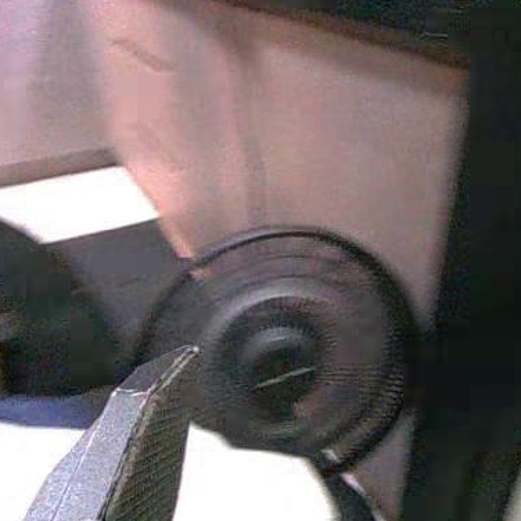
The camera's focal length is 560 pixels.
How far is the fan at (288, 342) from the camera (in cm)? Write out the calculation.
Physical size: about 29.0 cm
Opposite edges: (185, 273), (398, 415)
Size in the image = sqrt((398 - 185)^2 + (415 - 273)^2) = 256 px
Depth = focal length * physical size / size in the image = 560 * 29.0 / 256 = 63.4 cm
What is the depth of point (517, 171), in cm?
39.3
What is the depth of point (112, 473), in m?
0.072
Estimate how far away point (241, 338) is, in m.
0.628
